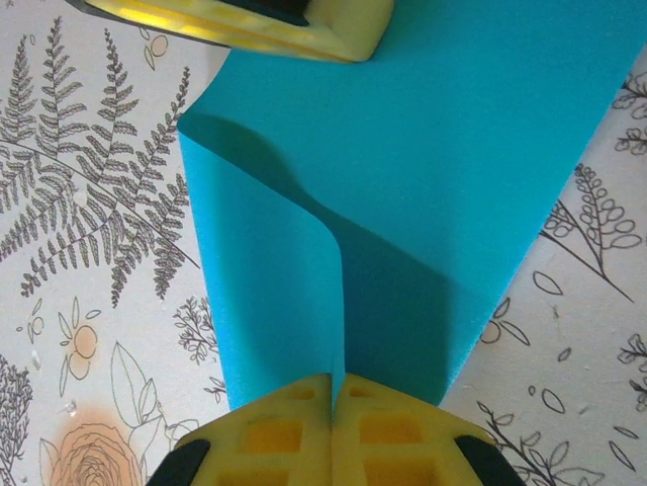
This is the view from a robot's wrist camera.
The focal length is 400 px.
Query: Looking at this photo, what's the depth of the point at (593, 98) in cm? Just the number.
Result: 8.0
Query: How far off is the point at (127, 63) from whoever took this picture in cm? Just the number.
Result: 13.4
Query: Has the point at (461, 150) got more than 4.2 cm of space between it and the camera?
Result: yes
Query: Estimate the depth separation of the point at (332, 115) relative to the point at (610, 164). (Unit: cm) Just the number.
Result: 2.1
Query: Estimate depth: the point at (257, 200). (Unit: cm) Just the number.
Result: 10.7
